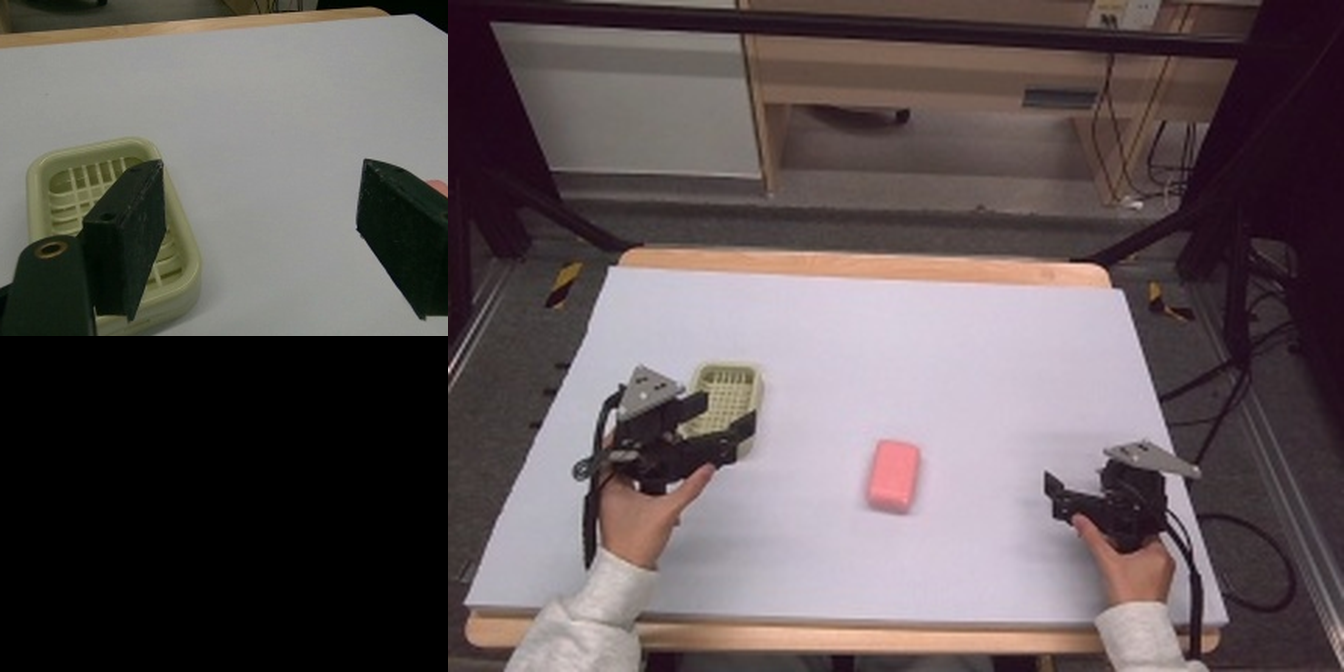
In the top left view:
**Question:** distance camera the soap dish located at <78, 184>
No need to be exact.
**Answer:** Depth: 23 cm.

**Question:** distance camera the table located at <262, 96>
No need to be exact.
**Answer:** Depth: 35 cm.

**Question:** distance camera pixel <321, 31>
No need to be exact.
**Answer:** Depth: 48 cm.

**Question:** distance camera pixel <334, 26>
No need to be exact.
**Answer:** Depth: 50 cm.

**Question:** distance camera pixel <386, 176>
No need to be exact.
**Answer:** Depth: 9 cm.

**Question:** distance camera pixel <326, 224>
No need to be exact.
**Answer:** Depth: 25 cm.

